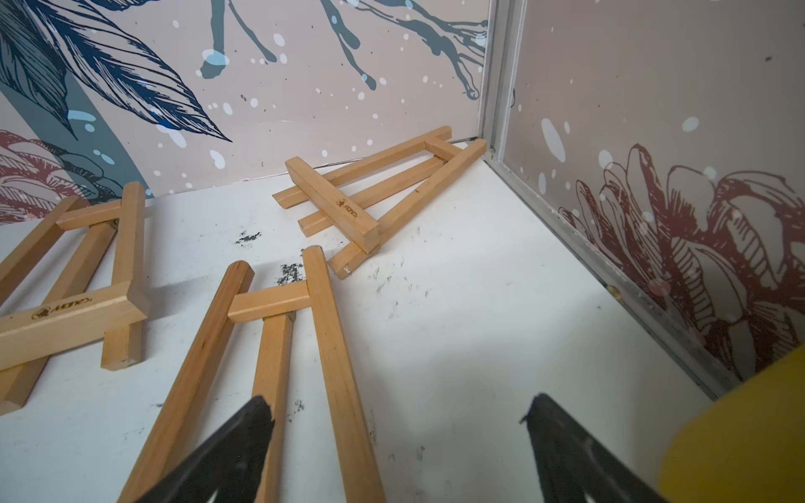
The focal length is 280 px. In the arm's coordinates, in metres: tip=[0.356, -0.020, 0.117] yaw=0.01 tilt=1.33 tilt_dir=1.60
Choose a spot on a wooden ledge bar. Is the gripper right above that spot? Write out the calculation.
Wooden ledge bar: pixel (283, 299)
Going straight down, the gripper lands at: (414, 491)
Error right in the picture ≈ -0.101 m
Error up in the picture ≈ 0.109 m
Picture right, in the arm's axes = (cos(yaw), sin(yaw)) = (cos(0.01), sin(0.01)) = (1.000, 0.010)
Picture up, in the arm's axes = (-sin(yaw), cos(yaw)) = (-0.010, 1.000)
Move = error right × picture right + error up × picture up = -0.101 × (1.000, 0.010) + 0.109 × (-0.010, 1.000) = (-0.102, 0.108) m
New position = tip + move = (0.356, -0.020) + (-0.102, 0.108) = (0.254, 0.088) m
Distance to move = √((-0.102)² + 0.108²) = 0.149 m
Lined up (within 0.02 m)? 0.149 ≥ 0.02, so no
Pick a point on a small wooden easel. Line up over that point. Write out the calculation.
Small wooden easel: pixel (76, 317)
Going straight down, the gripper lands at: (414, 491)
Error right in the picture ≈ -0.249 m
Error up in the picture ≈ 0.089 m
Picture right, in the arm's axes = (cos(yaw), sin(yaw)) = (cos(0.01), sin(0.01)) = (1.000, 0.010)
Picture up, in the arm's axes = (-sin(yaw), cos(yaw)) = (-0.010, 1.000)
Move = error right × picture right + error up × picture up = -0.249 × (1.000, 0.010) + 0.089 × (-0.010, 1.000) = (-0.250, 0.087) m
New position = tip + move = (0.356, -0.020) + (-0.250, 0.087) = (0.106, 0.067) m
Distance to move = √((-0.250)² + 0.087²) = 0.265 m
Already lined up (within 0.02 m)? 0.265 ≥ 0.02, so no
